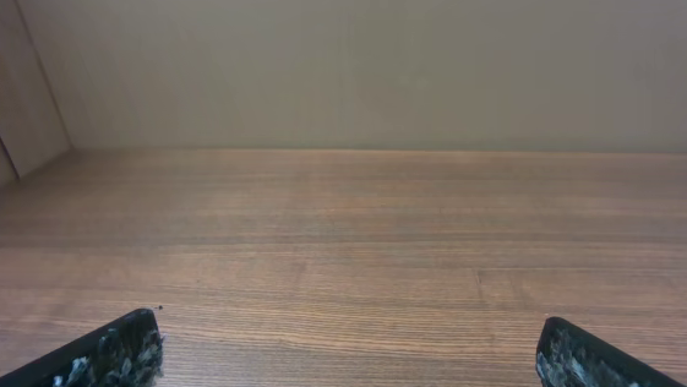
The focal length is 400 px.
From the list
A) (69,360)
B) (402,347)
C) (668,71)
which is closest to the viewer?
(69,360)

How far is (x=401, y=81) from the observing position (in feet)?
1.92

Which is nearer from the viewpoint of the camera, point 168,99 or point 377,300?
point 377,300

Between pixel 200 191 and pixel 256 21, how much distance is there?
252 mm

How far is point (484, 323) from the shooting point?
1.030 feet

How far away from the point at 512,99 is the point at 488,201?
0.19 meters

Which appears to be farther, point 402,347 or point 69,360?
point 402,347

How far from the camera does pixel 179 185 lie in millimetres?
549

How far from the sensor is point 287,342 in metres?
0.31

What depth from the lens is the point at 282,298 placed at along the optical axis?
350mm

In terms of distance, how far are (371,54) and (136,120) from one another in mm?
398

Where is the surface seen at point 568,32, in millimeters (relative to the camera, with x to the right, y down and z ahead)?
(306, -219, 526)

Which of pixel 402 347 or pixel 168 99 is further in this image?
pixel 168 99

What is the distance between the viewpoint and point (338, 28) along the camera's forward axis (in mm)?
557

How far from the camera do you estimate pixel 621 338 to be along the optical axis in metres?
0.29

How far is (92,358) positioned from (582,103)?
0.66 meters

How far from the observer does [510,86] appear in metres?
0.57

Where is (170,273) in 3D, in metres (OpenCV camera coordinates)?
(-0.167, 0.078, 0.388)

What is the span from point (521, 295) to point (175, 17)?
571mm

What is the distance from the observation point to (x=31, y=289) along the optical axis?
37.6 cm

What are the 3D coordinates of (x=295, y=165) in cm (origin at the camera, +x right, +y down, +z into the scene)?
(-7.0, -4.0, 58.9)

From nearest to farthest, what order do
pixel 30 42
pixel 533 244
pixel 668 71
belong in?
1. pixel 533 244
2. pixel 668 71
3. pixel 30 42

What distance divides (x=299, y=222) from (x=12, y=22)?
0.52 m
